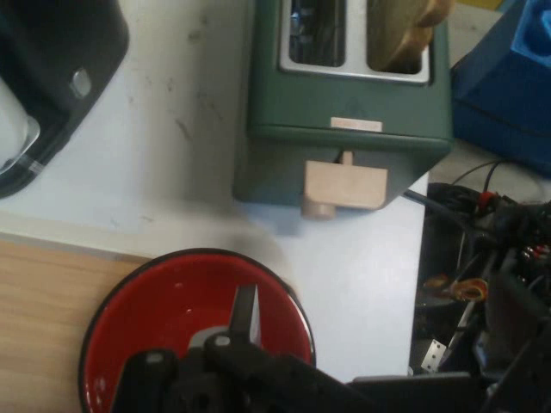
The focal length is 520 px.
[request] does the camera sit more than 70 centimeters from the green toaster @ x=344, y=113
Return a boolean.
[reply] False
[request] Is it the case that the spot at x=354, y=76 is closer to the camera than the spot at x=349, y=219? Return a boolean.
[reply] True
[request] Judge whether the red bowl @ x=173, y=297 lies more than 20 centimeters away from the camera. Return a boolean.
[reply] True
[request] For this image, determine the depth of the tray @ x=43, y=311. Round it.
[reply] 40 centimeters
